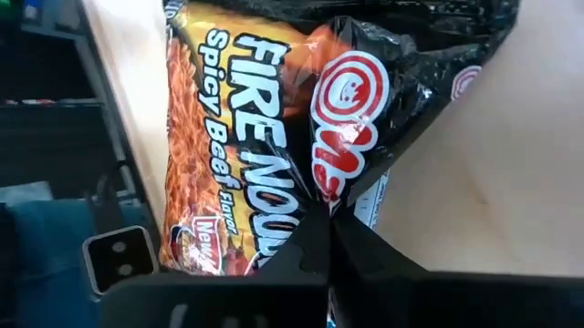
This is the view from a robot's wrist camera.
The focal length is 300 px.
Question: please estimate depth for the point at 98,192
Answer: I'd say 9.7 inches.

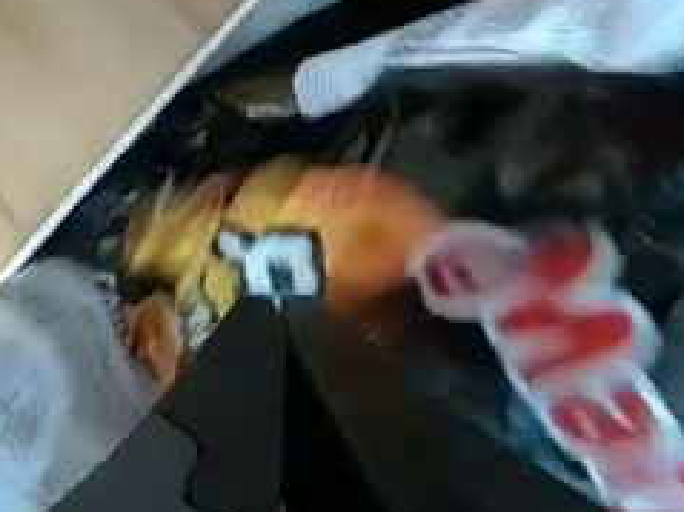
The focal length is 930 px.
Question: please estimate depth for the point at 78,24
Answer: I'd say 7.2 inches.

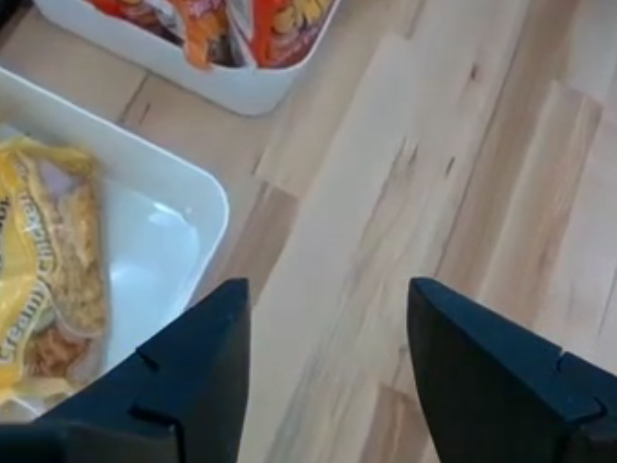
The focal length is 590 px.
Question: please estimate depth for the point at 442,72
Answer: I'd say 17.2 inches.

